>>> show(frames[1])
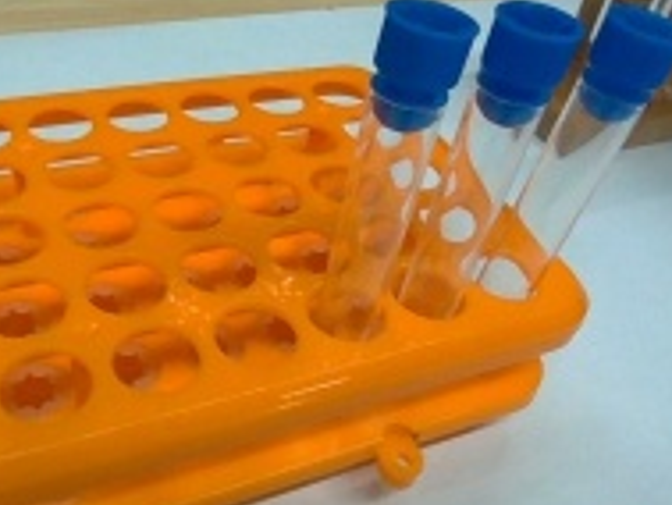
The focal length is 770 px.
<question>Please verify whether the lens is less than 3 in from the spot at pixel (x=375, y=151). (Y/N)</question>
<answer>N.</answer>
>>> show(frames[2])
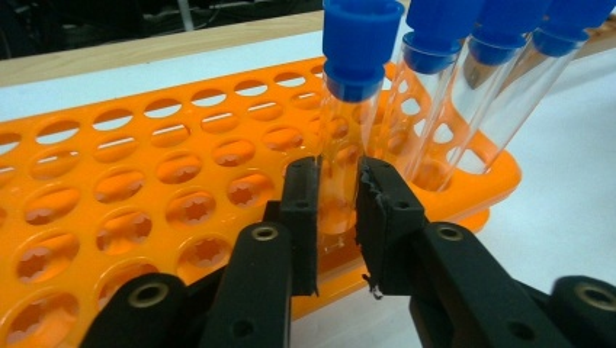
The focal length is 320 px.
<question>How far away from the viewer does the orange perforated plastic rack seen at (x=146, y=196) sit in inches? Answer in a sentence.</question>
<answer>Seen from the camera, the orange perforated plastic rack seen at (x=146, y=196) lies at a depth of 4.6 in.</answer>
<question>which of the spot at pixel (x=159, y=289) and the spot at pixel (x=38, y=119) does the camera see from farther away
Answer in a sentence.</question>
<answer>Looking at the spot at pixel (x=159, y=289) and the spot at pixel (x=38, y=119), the one further back is the spot at pixel (x=38, y=119).</answer>
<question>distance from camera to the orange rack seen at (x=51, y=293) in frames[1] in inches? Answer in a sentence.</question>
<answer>The orange rack seen at (x=51, y=293) in frames[1] is at a depth of 6.6 in.</answer>
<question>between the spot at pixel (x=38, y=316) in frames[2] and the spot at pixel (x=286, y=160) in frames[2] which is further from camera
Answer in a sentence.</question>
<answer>Depth comparison of the spot at pixel (x=38, y=316) in frames[2] and the spot at pixel (x=286, y=160) in frames[2]: the farther is the spot at pixel (x=286, y=160) in frames[2].</answer>
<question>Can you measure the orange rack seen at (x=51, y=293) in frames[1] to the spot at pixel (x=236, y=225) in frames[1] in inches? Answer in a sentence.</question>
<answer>The distance separating the orange rack seen at (x=51, y=293) in frames[1] and the spot at pixel (x=236, y=225) in frames[1] is roughly 1.9 in.</answer>
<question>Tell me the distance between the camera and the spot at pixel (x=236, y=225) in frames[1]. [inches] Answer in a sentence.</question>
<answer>Measured from the camera, the spot at pixel (x=236, y=225) in frames[1] is 7.6 in away.</answer>
